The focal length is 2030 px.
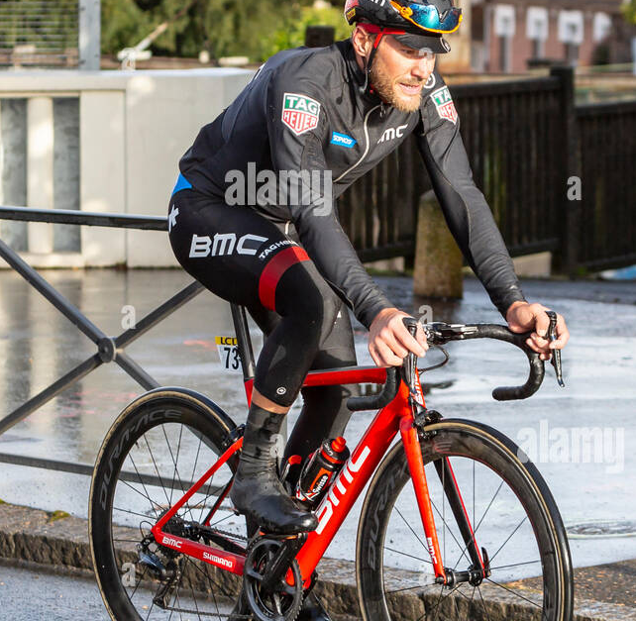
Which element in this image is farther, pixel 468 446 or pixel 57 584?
pixel 57 584

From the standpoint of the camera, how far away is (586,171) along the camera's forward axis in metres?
16.2

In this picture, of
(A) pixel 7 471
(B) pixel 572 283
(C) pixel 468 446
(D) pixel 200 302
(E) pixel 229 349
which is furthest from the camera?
(B) pixel 572 283

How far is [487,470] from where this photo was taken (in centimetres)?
485

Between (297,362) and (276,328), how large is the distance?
134mm

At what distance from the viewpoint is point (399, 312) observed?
4641 mm

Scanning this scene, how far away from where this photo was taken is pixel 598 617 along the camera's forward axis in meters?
5.69

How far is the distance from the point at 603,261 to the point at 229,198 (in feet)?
37.7

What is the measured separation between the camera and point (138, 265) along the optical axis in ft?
45.7

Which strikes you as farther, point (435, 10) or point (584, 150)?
point (584, 150)

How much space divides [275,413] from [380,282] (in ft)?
29.3

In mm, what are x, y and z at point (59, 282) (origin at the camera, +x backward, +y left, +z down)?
(-13269, 1686, -181)

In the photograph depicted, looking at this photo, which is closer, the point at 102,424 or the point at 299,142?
the point at 299,142

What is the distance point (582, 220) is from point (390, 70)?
37.5 feet

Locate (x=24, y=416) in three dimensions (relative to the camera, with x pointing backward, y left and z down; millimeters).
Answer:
(-7386, 1067, 385)

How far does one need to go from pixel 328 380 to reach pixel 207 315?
701 centimetres

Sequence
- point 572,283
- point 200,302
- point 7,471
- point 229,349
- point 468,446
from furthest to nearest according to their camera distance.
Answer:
1. point 572,283
2. point 200,302
3. point 7,471
4. point 229,349
5. point 468,446

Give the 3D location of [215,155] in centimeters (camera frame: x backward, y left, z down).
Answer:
(-531, 27, -40)

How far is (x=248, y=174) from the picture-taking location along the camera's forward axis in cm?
517

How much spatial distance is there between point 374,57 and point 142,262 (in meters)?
9.08

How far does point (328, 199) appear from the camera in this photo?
492 centimetres

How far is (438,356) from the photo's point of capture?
10.00 metres

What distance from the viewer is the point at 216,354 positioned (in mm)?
10468
